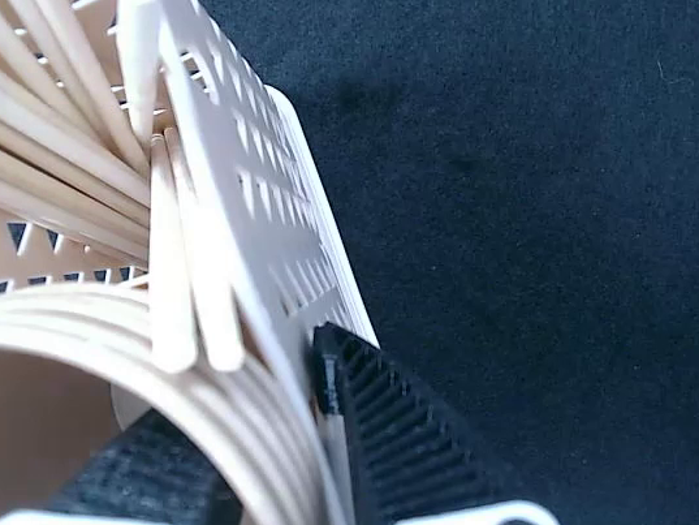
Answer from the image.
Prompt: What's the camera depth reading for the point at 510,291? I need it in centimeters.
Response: approximately 21.0 centimetres

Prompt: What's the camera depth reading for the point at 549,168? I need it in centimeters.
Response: approximately 20.5 centimetres

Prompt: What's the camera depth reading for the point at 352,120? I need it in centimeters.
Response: approximately 20.6 centimetres

